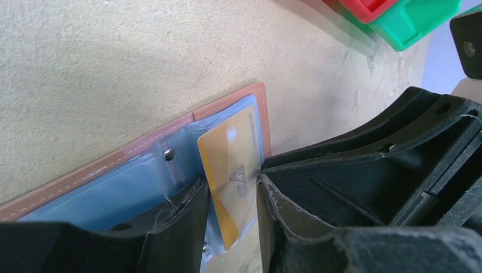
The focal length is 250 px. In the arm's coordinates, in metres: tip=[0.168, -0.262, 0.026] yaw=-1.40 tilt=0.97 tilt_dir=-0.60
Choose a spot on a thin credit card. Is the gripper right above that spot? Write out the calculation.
Thin credit card: pixel (228, 144)
Going straight down, the gripper lands at: (220, 176)
Error right in the image ~ 0.006 m
Error up in the image ~ 0.019 m
Image right, in the arm's axes = (cos(yaw), sin(yaw)) = (cos(-1.40), sin(-1.40)) = (0.170, -0.985)
Image up, in the arm's axes = (-sin(yaw), cos(yaw)) = (0.985, 0.170)
Move = error right * image right + error up * image up = 0.006 * (0.170, -0.985) + 0.019 * (0.985, 0.170) = (0.020, -0.003) m
Target = tip + move = (0.168, -0.262) + (0.020, -0.003) = (0.188, -0.265) m
Length of the move = sqrt(0.020**2 + (-0.003)**2) = 0.02022 m
Lined up (within 0.02 m)? 0.02022 >= 0.02, so no
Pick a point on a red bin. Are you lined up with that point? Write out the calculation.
Red bin: pixel (370, 12)
Going straight down, the gripper lands at: (220, 176)
Error right in the image ~ 0.139 m
Error up in the image ~ 0.119 m
Image right, in the arm's axes = (cos(yaw), sin(yaw)) = (cos(-1.40), sin(-1.40)) = (0.170, -0.985)
Image up, in the arm's axes = (-sin(yaw), cos(yaw)) = (0.985, 0.170)
Move = error right * image right + error up * image up = 0.139 * (0.170, -0.985) + 0.119 * (0.985, 0.170) = (0.141, -0.117) m
Target = tip + move = (0.168, -0.262) + (0.141, -0.117) = (0.309, -0.379) m
Length of the move = sqrt(0.141**2 + (-0.117)**2) = 0.183 m
Lined up (within 0.02 m)? 0.183 >= 0.02, so no
